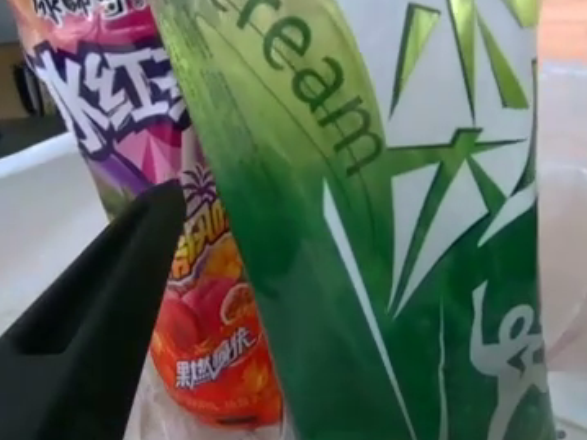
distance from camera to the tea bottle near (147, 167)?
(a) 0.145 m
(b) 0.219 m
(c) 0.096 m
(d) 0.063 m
a
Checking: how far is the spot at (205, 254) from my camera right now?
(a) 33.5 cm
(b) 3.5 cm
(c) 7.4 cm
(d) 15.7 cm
d
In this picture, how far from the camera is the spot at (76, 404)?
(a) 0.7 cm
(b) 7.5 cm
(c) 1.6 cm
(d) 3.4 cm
b
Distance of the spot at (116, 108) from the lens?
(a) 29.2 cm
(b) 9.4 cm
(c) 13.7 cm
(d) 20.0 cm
c
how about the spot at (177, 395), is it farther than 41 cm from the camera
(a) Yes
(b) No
b
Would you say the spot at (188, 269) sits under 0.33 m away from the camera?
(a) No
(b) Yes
b
